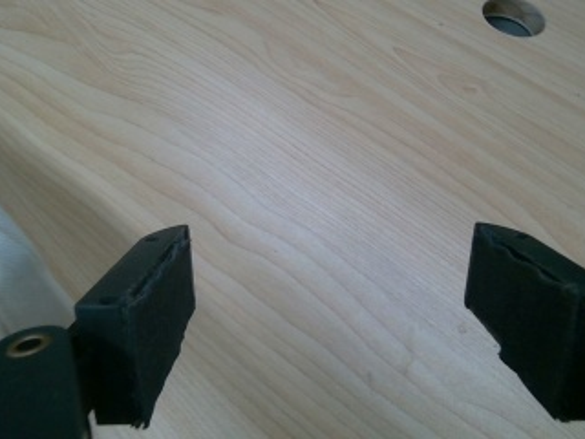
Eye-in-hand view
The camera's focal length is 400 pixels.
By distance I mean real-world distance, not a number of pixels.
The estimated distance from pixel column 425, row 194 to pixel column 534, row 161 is 79 millimeters.
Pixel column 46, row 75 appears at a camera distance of 257 millimeters.
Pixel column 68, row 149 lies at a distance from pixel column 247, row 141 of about 104 millimeters.
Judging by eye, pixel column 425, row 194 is 228 millimeters from the camera.
